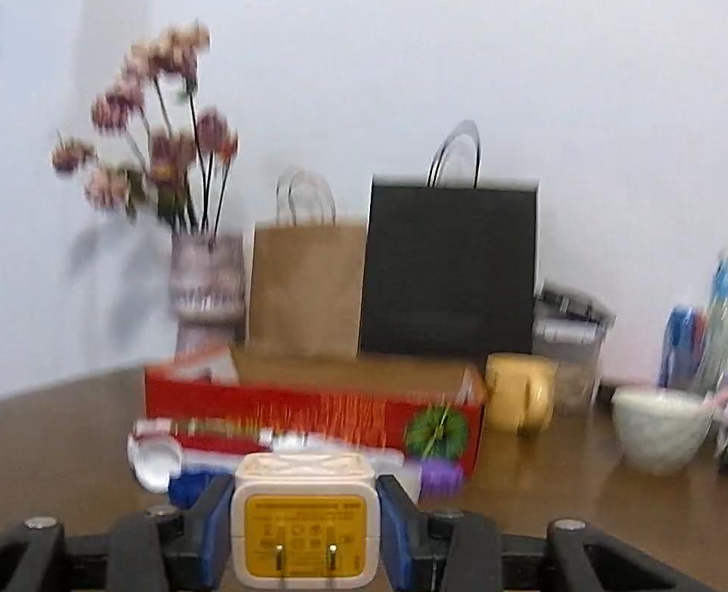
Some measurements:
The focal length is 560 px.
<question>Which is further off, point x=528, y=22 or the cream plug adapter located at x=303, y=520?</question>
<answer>Point x=528, y=22</answer>
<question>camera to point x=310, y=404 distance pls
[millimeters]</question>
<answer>499 mm</answer>
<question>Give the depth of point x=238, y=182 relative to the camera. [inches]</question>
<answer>39.0 in</answer>
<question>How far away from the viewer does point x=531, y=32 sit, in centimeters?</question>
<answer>87.0 cm</answer>
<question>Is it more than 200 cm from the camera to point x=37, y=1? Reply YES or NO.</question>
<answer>NO</answer>
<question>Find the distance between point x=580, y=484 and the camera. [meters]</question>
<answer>0.466 m</answer>
